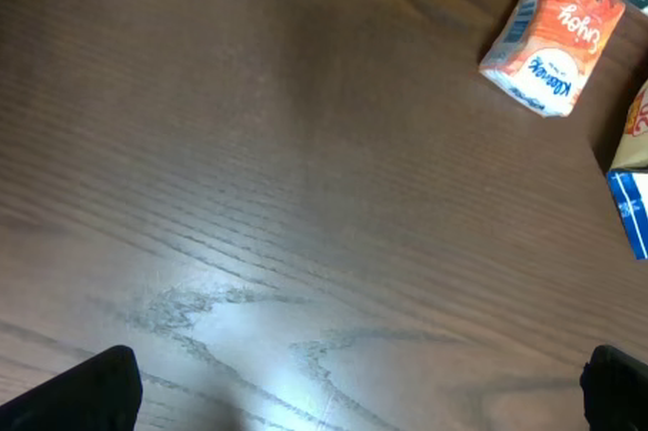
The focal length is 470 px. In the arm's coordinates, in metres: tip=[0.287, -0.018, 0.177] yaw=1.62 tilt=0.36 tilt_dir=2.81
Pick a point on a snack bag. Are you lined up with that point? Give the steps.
Snack bag: at (540, 60)
Where the gripper would land: (311, 229)
Gap right in the picture ≈ 0.119 m
Gap up in the picture ≈ 0.095 m
Picture right, in the arm's axes = (cos(yaw), sin(yaw)) = (cos(1.62), sin(1.62)) = (-0.049, 0.999)
Picture up, in the arm's axes = (-sin(yaw), cos(yaw)) = (-0.999, -0.049)
Move = gap right × picture right + gap up × picture up = 0.119 × (-0.049, 0.999) + 0.095 × (-0.999, -0.049) = (-0.101, 0.114) m
New position = tip + move = (0.287, -0.018) + (-0.101, 0.114) = (0.186, 0.096) m
Length of the move = √((-0.101)² + 0.114²) = 0.152 m
Lined up (within 0.02 m)? 0.152 ≥ 0.02, so no
